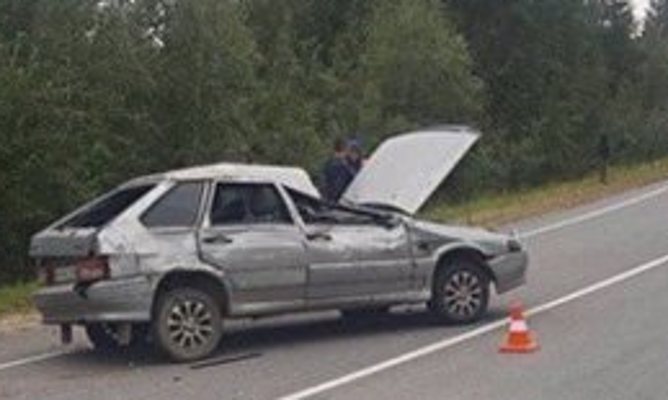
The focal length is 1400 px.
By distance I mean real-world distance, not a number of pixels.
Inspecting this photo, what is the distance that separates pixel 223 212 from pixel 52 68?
11.3 metres

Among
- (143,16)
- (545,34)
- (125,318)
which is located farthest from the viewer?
(545,34)

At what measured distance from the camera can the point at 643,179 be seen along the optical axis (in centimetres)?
4314

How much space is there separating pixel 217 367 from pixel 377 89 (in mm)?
30040

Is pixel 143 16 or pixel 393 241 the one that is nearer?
pixel 393 241

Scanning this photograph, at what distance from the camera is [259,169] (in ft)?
43.0

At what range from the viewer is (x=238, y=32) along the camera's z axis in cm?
2815

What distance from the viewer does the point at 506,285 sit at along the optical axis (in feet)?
46.4

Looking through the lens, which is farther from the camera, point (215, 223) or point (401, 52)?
point (401, 52)

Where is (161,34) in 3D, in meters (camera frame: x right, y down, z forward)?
(-3.41, -3.25, 27.53)

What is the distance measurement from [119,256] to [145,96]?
48.3 feet

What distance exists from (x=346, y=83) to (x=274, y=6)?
4.80 metres

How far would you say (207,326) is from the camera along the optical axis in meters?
12.2

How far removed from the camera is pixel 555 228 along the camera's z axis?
25.4m

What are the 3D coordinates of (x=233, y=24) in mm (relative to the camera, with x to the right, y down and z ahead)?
(-2018, -3504, 28026)

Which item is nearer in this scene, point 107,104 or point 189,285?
point 189,285

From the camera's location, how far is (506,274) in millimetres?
14095

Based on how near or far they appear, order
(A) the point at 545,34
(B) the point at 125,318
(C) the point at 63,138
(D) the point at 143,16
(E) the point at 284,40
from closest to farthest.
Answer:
(B) the point at 125,318, (C) the point at 63,138, (D) the point at 143,16, (E) the point at 284,40, (A) the point at 545,34

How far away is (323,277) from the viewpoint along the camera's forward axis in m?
12.9

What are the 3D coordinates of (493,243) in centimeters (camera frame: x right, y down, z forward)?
(160, 44, 1407)

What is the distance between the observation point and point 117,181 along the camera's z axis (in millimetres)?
24953

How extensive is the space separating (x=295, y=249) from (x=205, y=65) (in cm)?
1493

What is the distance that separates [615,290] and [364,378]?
5882mm
